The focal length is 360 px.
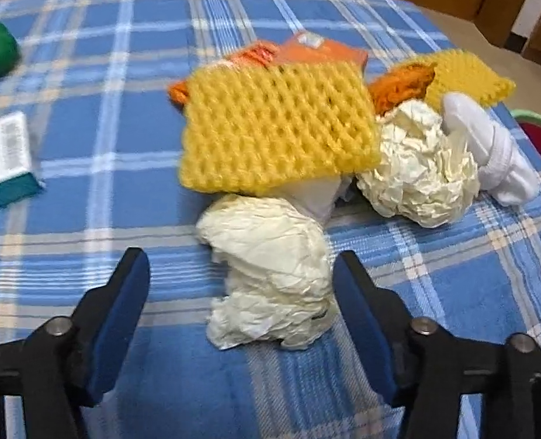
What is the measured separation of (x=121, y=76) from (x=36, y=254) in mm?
138

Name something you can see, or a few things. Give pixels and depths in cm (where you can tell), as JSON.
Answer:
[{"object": "yellow foam net", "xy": [283, 125]}, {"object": "crumpled cream paper wad", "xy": [269, 273], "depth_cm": 12.0}]

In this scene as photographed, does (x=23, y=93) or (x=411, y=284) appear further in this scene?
(x=23, y=93)

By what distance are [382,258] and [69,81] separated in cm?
23.0

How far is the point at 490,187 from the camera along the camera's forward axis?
193 mm

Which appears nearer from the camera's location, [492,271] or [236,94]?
[236,94]

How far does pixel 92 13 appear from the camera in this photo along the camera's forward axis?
0.854ft

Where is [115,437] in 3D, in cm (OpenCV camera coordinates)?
(-5.8, 8.9, 11.3)

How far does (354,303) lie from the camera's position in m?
0.10

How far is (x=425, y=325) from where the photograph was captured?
0.268ft

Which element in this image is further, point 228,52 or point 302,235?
point 228,52

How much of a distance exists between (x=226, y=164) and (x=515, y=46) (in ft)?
8.03

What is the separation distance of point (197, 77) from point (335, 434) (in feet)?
0.55

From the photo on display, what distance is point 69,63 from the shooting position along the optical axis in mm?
219

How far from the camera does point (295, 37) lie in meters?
0.18

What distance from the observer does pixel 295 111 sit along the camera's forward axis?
0.14 m

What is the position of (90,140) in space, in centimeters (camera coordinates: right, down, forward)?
(-10.4, -4.3, 18.6)

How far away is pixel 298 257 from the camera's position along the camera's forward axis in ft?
0.41
